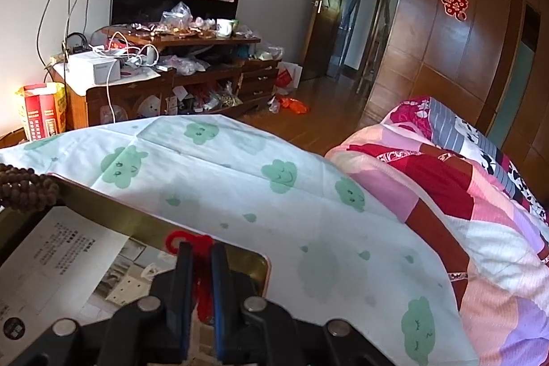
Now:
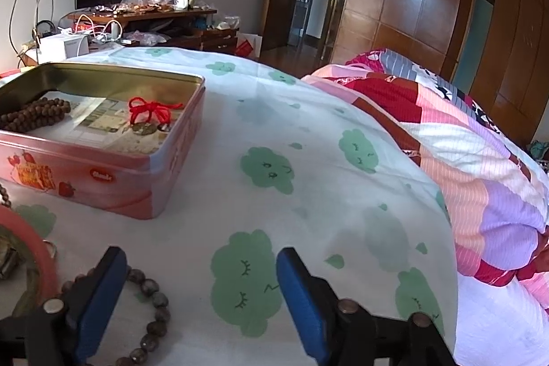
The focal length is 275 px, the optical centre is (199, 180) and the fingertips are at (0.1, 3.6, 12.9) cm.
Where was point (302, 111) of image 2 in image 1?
[371, 265]
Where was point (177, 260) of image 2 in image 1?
out of view
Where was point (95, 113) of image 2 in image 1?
[115, 270]
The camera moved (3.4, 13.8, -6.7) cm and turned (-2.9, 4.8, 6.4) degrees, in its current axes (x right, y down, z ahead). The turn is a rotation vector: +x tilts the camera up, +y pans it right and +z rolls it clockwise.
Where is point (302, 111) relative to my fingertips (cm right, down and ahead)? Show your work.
Same point in image 1: (371, 265)
Lens distortion: too large to triangulate
Depth by eye: about 30.8 cm
Right of the camera: about 12.5 cm
Down from the camera: about -8.3 cm
Offset = (right, down, depth) - fingertips = (12.5, -8.3, 30.8) - (0.1, 3.6, 12.9) = (12.4, -11.9, 17.9) cm
Would closing now pinch that exact spot? no
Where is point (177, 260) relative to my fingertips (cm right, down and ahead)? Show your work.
Same point in image 1: out of view, so can't triangulate
Depth by eye: about 14.9 cm
Right of the camera: about -1.2 cm
Down from the camera: about 4.5 cm
Offset = (right, down, depth) - fingertips = (-1.2, 4.5, 14.9) - (0.1, 3.6, 12.9) = (-1.3, 0.9, 2.0) cm
Would closing now pinch that exact spot? no
